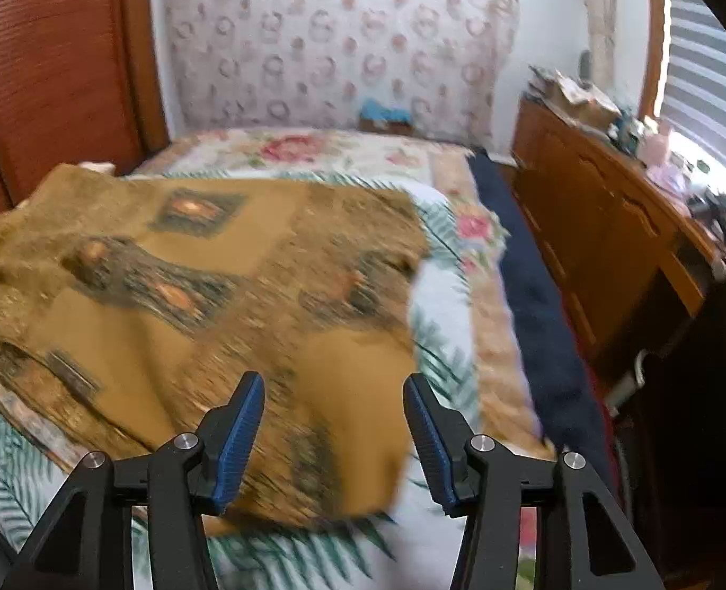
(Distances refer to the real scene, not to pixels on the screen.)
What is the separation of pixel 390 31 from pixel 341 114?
0.67 metres

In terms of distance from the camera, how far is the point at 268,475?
0.14 m

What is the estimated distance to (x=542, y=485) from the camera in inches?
2.48

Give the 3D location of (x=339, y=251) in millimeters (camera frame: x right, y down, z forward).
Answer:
(-19, -36, 265)

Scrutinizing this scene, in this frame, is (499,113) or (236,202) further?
(499,113)

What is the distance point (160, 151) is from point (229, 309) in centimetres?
142.2

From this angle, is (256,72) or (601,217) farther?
(256,72)

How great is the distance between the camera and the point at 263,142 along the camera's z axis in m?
1.26

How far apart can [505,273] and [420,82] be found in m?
1.63

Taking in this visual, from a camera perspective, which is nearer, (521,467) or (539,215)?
(521,467)

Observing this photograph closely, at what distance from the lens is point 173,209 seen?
310 mm

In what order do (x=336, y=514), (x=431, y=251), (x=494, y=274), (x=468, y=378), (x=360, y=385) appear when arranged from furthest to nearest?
(x=494, y=274) > (x=431, y=251) > (x=468, y=378) > (x=360, y=385) > (x=336, y=514)

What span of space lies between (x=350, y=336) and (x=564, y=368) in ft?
1.68

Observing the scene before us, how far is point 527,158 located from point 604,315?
1186 mm

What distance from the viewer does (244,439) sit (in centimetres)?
8.4

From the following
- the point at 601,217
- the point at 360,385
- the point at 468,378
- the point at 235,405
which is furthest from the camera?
the point at 601,217

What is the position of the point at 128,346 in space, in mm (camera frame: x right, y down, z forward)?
(-161, 37, 183)

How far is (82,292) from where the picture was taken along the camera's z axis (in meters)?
0.22

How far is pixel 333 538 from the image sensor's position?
0.13 m

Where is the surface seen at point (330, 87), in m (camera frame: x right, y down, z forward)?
(-0.179, -1.333, 1.797)

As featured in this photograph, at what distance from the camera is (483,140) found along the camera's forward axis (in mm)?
1910

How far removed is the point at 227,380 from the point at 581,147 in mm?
1621

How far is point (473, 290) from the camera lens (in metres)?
0.66
